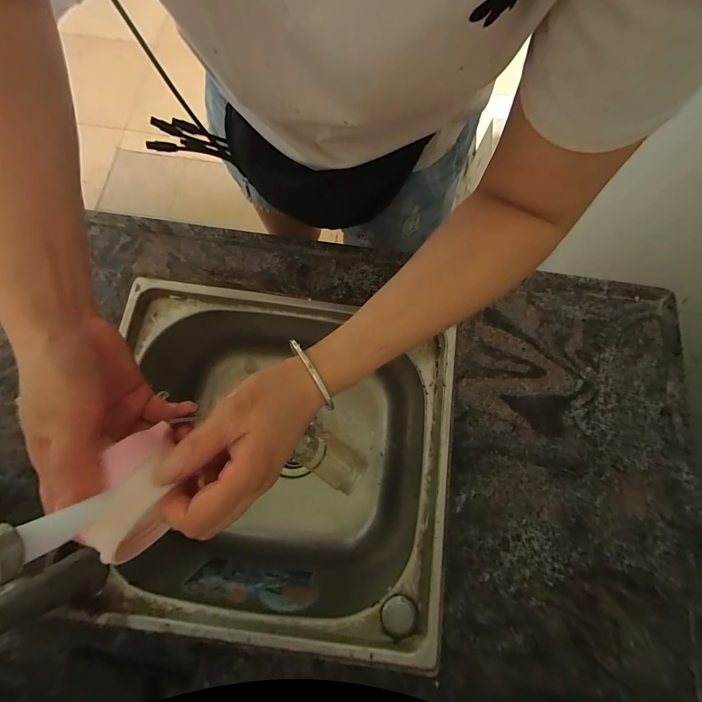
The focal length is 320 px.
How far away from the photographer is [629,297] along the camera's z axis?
0.416 m

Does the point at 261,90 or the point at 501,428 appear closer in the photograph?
the point at 261,90

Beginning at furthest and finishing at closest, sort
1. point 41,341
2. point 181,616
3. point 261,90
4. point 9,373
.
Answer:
1. point 9,373
2. point 181,616
3. point 261,90
4. point 41,341

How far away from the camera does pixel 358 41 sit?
0.178 metres

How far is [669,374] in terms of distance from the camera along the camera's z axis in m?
0.386

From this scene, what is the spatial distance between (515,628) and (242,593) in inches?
11.68

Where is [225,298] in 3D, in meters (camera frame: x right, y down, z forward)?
(-0.162, -0.069, 0.418)

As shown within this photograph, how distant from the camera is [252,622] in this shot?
13.27 inches

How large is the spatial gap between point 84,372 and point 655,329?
578 millimetres

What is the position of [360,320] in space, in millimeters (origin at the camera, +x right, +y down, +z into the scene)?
(7, -23, 243)

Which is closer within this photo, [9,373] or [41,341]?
[41,341]

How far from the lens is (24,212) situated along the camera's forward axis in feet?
0.642

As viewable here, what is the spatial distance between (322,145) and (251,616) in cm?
50.3

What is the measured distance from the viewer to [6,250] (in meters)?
0.190

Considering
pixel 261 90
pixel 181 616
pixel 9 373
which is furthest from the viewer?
pixel 9 373

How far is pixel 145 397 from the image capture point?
0.251 m

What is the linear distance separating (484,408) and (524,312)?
13.8 centimetres

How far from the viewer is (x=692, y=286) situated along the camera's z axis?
453 millimetres

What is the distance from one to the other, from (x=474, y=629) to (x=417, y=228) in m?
0.516

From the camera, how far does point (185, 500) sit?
187 millimetres

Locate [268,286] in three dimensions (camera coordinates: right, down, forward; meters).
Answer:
(-0.106, -0.083, 0.413)

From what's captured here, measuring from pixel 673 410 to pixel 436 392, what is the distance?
0.273 metres

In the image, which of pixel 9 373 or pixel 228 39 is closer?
pixel 228 39
